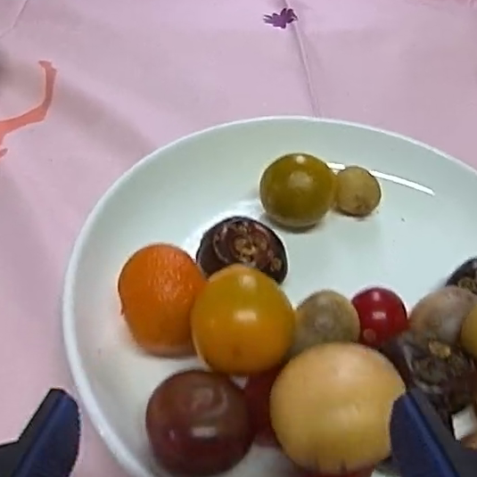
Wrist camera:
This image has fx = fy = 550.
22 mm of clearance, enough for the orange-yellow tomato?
no

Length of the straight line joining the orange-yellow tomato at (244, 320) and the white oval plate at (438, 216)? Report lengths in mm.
173

